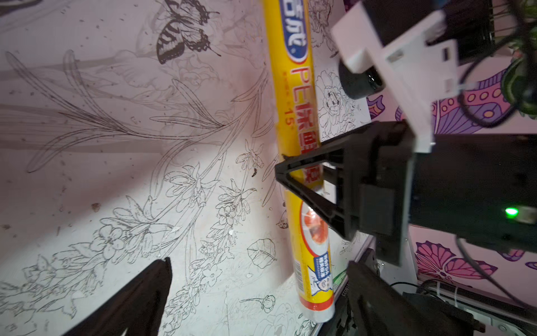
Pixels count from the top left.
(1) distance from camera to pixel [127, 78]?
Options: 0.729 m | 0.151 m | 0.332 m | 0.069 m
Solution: 0.151 m
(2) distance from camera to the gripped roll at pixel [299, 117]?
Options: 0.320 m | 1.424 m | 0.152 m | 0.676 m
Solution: 0.152 m
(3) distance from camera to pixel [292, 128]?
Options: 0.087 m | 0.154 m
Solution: 0.154 m
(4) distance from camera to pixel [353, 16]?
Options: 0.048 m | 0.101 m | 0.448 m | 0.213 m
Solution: 0.101 m
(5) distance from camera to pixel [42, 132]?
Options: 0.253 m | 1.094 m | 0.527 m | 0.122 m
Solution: 0.122 m
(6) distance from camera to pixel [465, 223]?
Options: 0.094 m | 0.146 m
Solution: 0.094 m
